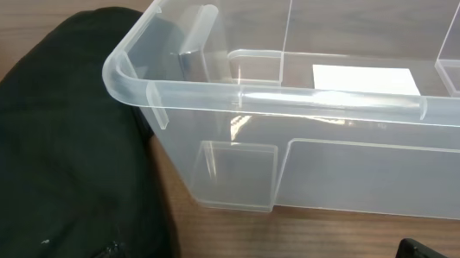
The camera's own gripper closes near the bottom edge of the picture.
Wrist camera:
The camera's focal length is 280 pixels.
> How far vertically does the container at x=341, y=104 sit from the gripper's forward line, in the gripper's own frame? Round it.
Up 4cm.
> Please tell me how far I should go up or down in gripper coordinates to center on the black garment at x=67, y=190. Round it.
Down 5cm.
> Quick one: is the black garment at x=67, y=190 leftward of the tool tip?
Yes.
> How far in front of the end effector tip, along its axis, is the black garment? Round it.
12cm.
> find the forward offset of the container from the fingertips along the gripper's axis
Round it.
4cm.
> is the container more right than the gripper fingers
Yes.
